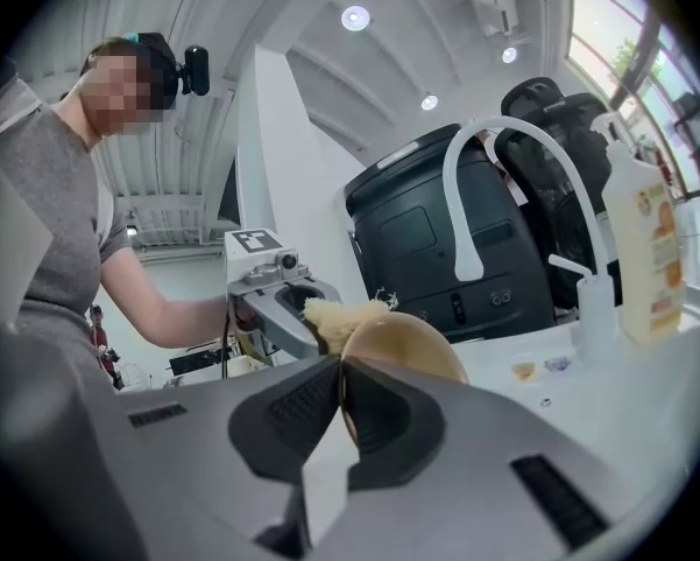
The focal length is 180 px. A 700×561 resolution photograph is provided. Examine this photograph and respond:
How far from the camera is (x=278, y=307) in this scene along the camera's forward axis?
155 millimetres

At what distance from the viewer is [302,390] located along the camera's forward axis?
0.076 meters

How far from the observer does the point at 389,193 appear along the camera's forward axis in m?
0.505

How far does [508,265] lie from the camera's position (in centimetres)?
35.7

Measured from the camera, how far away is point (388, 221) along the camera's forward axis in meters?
0.524

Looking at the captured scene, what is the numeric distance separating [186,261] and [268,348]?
439.7 cm

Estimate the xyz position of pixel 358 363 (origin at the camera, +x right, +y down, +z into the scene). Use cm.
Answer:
(0.5, 5.1, 10.2)

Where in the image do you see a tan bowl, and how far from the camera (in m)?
(408,343), 0.142 m

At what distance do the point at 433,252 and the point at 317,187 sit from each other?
1.303 feet

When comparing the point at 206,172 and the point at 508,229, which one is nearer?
the point at 508,229

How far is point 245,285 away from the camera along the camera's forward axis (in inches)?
6.83

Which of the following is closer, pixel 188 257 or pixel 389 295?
pixel 389 295

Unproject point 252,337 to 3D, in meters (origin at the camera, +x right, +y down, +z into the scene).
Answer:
(-0.129, 0.077, 0.211)

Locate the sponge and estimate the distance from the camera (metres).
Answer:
(333, 316), 0.120 metres

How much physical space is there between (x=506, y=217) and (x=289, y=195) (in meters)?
0.567

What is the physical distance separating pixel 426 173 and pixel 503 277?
0.353m

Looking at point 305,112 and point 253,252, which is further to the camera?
point 305,112

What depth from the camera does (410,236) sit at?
487 millimetres

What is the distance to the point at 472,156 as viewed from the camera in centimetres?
37.3
